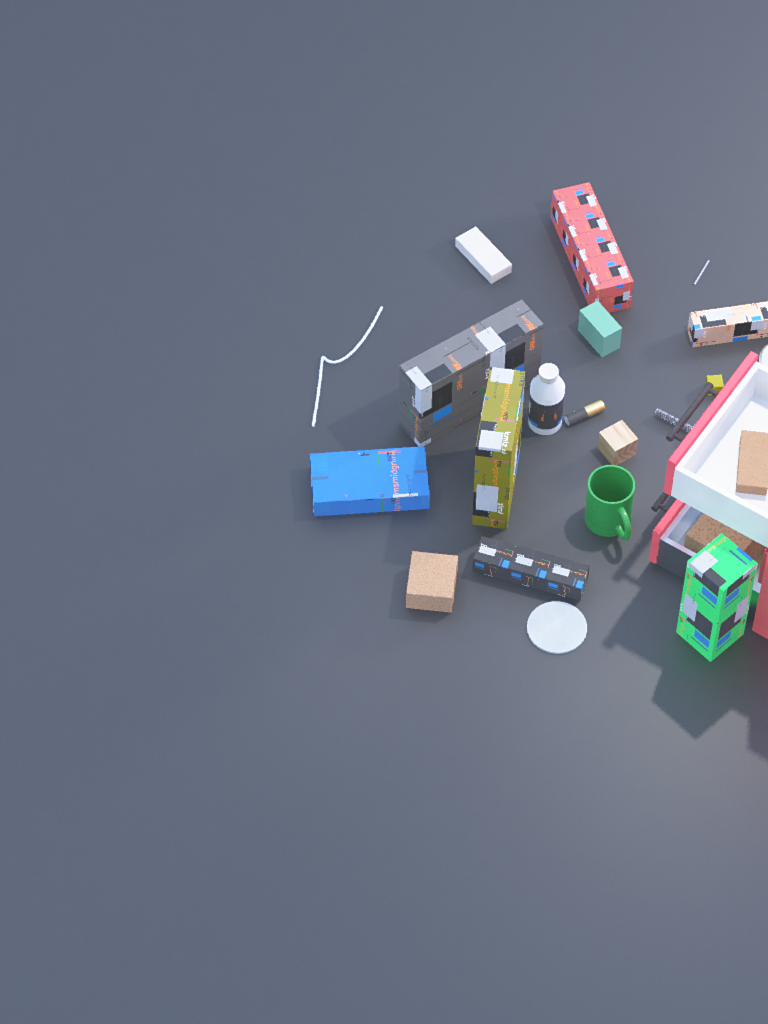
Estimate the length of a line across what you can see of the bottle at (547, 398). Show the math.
Real span ≈ 5.3 cm
Opposite edges: (529, 397), (563, 400)
Apparent span = √((563 − 529)² + (400 − 397)²) = 34 px
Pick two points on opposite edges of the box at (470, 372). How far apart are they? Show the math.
Real span ≈ 25.4 cm
Opposite edges: (399, 412), (542, 333)
Apparent span = √((542 − 399)² + (412 − 333)²) = 163 px
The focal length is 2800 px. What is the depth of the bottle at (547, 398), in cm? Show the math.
Distance = focal length × real span / apparent span = 2800 × 5.3 / 34 = 436.5 cm
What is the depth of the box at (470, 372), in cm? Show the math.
Distance = focal length × real span / apparent span = 2800 × 25.4 / 163 = 436.3 cm
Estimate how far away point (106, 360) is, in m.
4.497
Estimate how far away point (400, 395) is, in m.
4.360
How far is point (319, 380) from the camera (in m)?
4.468
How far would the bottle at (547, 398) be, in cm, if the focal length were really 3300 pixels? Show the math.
Distance = focal length × real span / apparent span = 3300 × 5.3 / 34 = 514.4 cm
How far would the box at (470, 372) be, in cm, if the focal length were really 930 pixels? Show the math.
Distance = focal length × real span / apparent span = 930 × 25.4 / 163 = 144.9 cm
